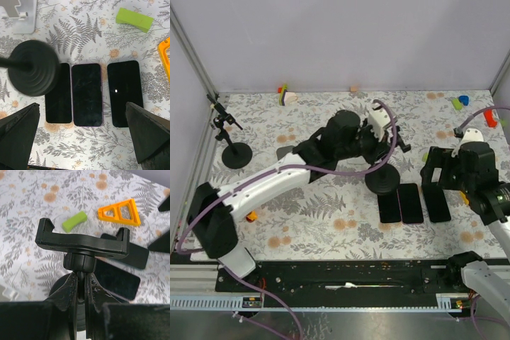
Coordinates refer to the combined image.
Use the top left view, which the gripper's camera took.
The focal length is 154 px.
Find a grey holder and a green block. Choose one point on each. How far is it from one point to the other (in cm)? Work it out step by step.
Grey holder: at (20, 15), depth: about 35.9 cm
Green block: at (134, 19), depth: about 32.3 cm
Gap in the image plane: about 25.8 cm
Depth gap = 35.9 - 32.3 = 3.6 cm
Straight-line distance = sqrt(gap in the image plane^2 + depth gap^2) = sqrt(25.8^2 + 3.6^2) = 26.0 cm
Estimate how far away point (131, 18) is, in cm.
32.5
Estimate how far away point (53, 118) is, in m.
0.373
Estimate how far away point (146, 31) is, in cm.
33.2
